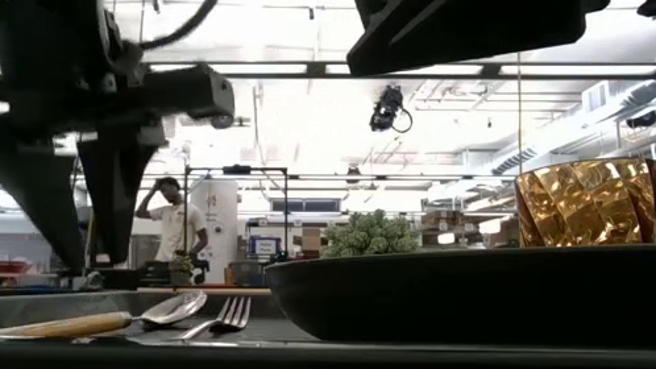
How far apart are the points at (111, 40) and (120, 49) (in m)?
0.008
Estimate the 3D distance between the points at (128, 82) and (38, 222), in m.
0.095
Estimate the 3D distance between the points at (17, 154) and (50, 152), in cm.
3.3
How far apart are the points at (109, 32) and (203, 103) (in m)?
0.104
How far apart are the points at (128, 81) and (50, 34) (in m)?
0.050
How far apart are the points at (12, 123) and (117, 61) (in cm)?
6.9
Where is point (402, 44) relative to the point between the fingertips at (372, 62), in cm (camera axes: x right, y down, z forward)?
0.8, -0.1, -1.6
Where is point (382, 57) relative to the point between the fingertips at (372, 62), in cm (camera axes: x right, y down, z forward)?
0.9, -0.9, 1.6
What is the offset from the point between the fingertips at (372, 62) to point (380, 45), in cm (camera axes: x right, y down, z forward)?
0.7, -1.4, 1.4
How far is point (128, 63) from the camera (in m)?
0.255
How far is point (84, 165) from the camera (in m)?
0.217
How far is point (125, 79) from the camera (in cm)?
25.2
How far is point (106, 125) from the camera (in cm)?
22.3
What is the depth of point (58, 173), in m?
0.254
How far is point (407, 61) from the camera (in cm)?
17.8
